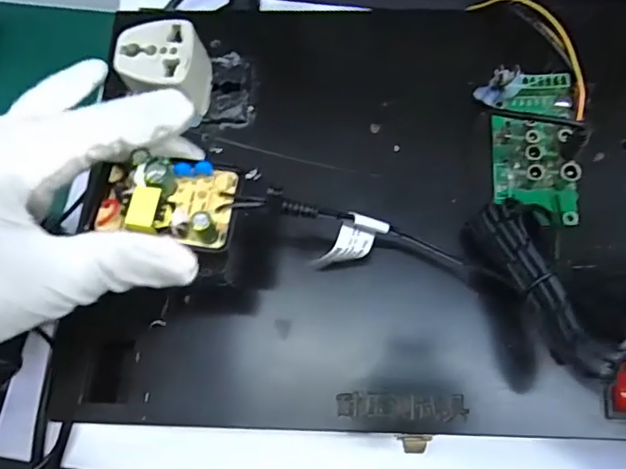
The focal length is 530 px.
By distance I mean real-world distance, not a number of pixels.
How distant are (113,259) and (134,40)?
0.126 metres

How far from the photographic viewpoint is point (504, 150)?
267mm

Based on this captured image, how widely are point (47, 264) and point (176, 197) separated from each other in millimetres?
53

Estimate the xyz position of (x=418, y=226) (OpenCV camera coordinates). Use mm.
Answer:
(54, -4, 266)

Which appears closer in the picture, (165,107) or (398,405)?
(165,107)

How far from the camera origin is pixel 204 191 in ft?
0.730

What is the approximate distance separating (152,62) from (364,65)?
0.114 m

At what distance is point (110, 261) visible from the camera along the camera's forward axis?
20.2 centimetres

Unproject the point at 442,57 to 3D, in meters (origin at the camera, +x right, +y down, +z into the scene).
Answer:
(0.073, -0.098, 0.294)

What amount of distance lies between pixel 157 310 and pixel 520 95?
215 mm

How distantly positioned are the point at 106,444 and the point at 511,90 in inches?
11.70

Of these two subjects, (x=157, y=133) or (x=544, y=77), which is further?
(x=544, y=77)

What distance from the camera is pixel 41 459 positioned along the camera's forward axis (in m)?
0.295

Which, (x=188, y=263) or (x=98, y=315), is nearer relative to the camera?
(x=188, y=263)

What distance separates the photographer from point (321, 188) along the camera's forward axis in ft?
0.920

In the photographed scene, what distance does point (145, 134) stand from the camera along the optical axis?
19.2 cm

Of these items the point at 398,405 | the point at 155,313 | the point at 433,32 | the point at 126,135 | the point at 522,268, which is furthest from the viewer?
the point at 433,32

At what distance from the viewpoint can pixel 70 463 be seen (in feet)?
0.976

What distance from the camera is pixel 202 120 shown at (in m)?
0.290

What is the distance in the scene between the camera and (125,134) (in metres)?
0.190

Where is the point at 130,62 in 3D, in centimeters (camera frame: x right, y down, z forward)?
(-8.9, -8.3, 27.1)

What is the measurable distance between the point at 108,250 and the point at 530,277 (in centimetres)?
16.4

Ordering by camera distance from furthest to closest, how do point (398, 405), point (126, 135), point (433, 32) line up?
point (433, 32), point (398, 405), point (126, 135)
